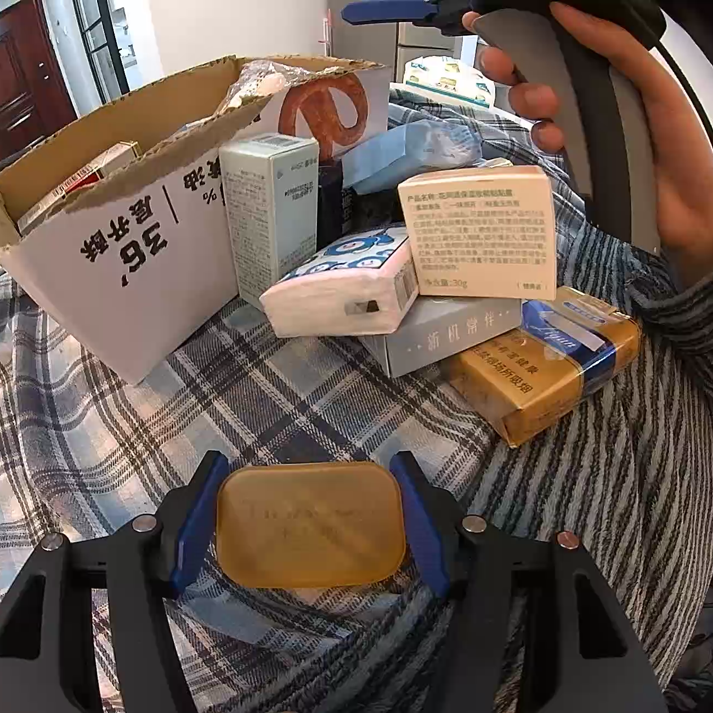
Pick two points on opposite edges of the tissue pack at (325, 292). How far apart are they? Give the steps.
Real size ≈ 5.6 cm
Edge pixels: (261, 305), (415, 274)
Apparent size = √((415 - 261)² + (305 - 274)²) = 157 px
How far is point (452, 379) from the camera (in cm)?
13.2
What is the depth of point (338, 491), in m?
0.101
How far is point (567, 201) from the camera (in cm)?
20.8
